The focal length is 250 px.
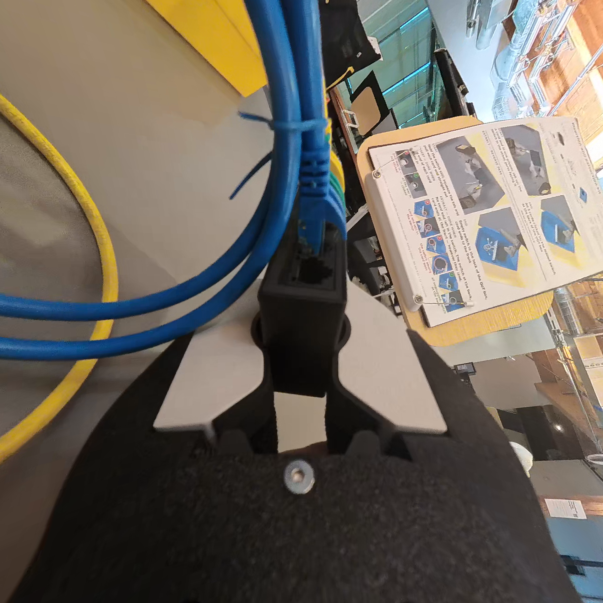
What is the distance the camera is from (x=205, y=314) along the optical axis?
0.272 feet

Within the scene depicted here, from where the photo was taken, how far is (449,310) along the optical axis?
0.37m

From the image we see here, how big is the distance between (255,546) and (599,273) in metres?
0.62

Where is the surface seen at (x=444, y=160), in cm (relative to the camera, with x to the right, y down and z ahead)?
(22.3, -22.0, 39.5)

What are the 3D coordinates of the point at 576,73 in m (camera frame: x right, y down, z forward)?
(3.694, -3.069, 3.403)

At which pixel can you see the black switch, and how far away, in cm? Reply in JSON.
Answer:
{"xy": [303, 293], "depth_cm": 7.1}

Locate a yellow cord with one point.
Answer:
(98,228)

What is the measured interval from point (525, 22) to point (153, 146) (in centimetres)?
511.0

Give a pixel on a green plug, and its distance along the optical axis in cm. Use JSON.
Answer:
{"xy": [339, 191], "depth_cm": 8.5}

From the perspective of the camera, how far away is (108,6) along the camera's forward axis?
0.19m

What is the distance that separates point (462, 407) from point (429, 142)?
464 millimetres

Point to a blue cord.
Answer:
[313, 202]

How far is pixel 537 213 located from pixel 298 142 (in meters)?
0.52

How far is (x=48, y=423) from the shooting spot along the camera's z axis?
0.10 m

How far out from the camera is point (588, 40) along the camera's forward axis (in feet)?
9.14

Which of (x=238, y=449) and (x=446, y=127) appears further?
(x=446, y=127)

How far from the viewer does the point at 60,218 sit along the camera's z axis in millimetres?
122

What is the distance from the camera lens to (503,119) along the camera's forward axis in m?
3.92

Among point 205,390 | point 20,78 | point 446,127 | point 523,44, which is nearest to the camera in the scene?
point 205,390

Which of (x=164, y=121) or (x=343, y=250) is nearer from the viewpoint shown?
(x=343, y=250)

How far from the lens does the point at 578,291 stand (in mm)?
4216
